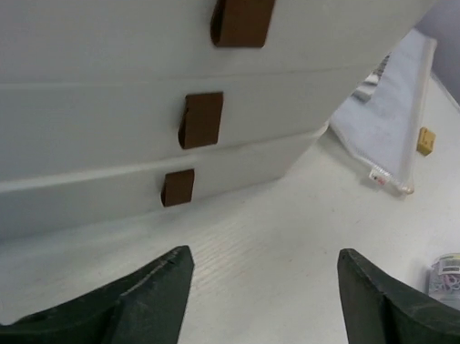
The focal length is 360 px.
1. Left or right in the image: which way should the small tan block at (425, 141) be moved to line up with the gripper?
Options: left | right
left
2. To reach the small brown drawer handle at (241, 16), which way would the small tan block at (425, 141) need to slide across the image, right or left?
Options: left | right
left
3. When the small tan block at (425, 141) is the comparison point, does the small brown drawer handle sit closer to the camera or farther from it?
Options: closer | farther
closer
